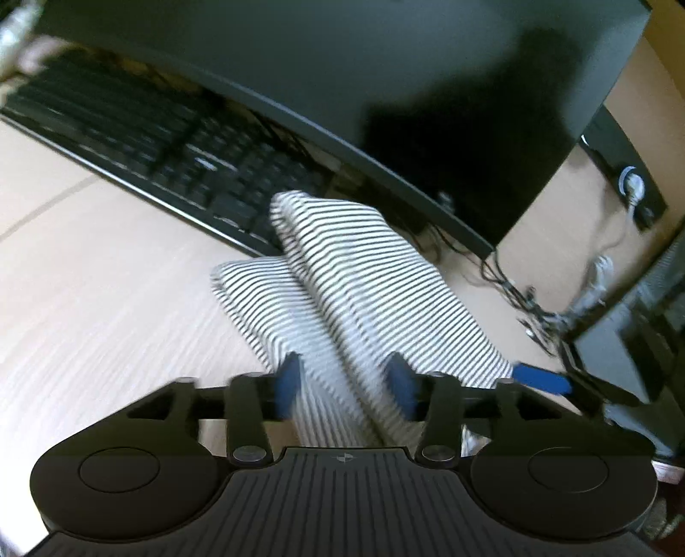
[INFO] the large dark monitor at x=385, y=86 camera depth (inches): 9
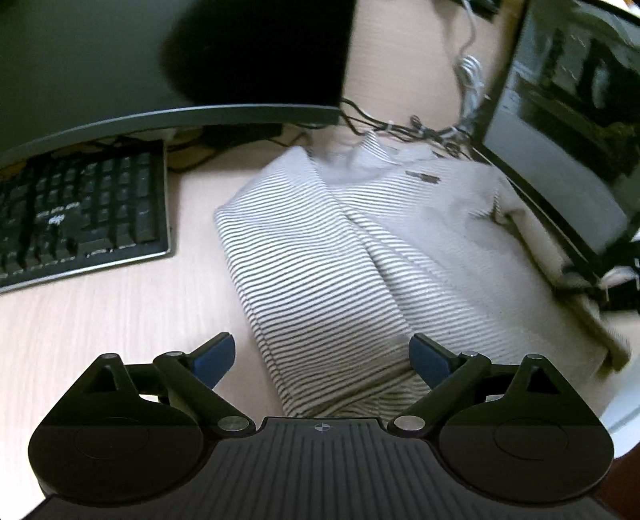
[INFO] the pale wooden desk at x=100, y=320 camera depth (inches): 7
